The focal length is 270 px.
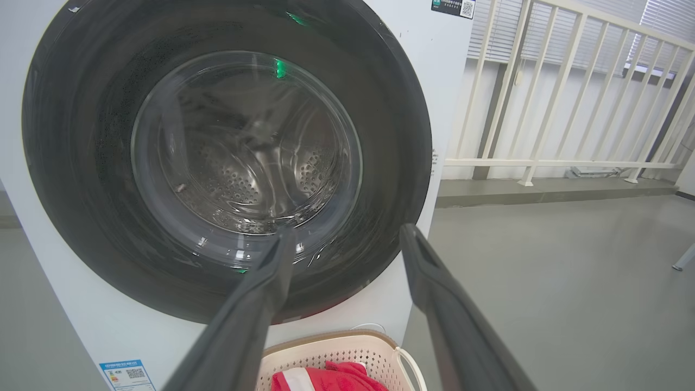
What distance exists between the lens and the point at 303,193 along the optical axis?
17.07 inches

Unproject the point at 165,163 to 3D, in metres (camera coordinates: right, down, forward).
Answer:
(-0.249, -0.062, 0.354)

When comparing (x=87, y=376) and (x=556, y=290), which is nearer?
(x=87, y=376)

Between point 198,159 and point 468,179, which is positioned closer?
point 198,159

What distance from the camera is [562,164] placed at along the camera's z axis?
162.3 centimetres

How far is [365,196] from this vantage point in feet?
1.373

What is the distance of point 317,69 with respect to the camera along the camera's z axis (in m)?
0.320

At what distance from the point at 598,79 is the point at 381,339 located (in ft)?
6.229

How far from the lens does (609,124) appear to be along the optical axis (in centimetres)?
155.7

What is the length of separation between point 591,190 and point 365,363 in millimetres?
1980

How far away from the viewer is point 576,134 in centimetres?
157.9

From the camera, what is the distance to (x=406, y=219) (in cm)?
39.9

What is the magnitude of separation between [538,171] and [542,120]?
350mm

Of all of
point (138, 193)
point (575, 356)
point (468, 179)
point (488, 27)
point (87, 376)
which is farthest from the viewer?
point (468, 179)

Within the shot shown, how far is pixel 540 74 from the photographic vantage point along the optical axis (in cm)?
137.9

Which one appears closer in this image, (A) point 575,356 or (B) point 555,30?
(A) point 575,356

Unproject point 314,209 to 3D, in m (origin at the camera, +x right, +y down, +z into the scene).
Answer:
(-0.056, 0.001, 0.446)

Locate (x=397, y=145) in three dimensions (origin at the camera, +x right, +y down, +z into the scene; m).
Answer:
(0.069, -0.087, 0.366)

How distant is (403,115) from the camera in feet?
1.114

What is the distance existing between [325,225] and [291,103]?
7.78 inches

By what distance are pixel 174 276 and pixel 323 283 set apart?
0.222m

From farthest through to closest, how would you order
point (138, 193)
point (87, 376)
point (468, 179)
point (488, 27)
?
1. point (468, 179)
2. point (488, 27)
3. point (87, 376)
4. point (138, 193)

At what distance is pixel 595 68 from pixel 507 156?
2.116 ft
